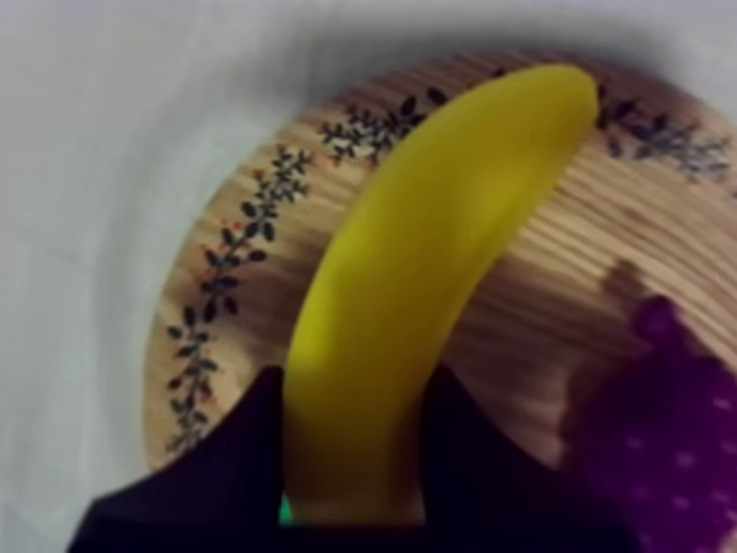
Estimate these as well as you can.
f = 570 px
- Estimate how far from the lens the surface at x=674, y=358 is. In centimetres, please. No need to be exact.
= 16
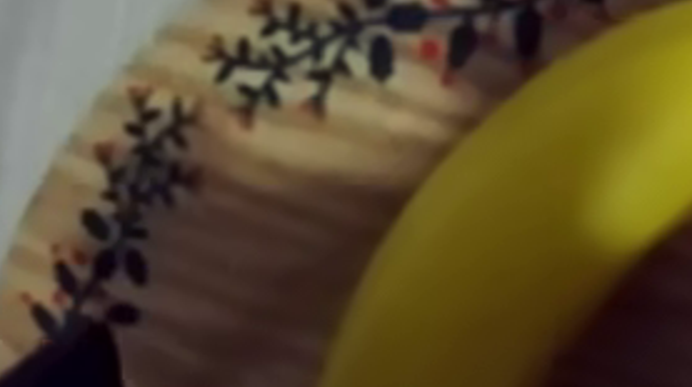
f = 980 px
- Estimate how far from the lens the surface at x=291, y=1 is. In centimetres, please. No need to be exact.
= 16
